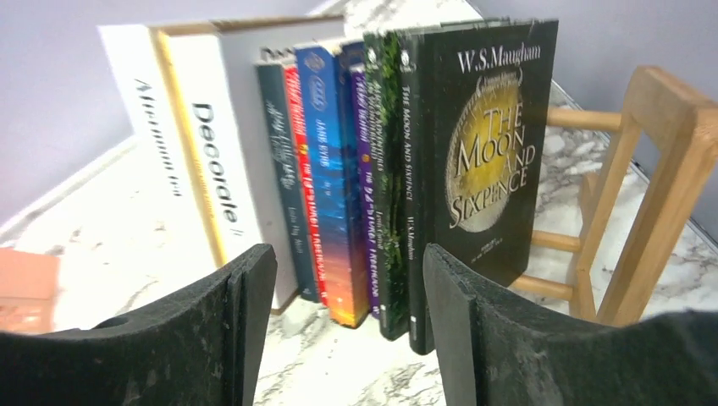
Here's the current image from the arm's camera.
Q: I need to know whether the purple-spined book at (357, 69) is less than 0.15 m from the hand's fingertips.
A: Yes.
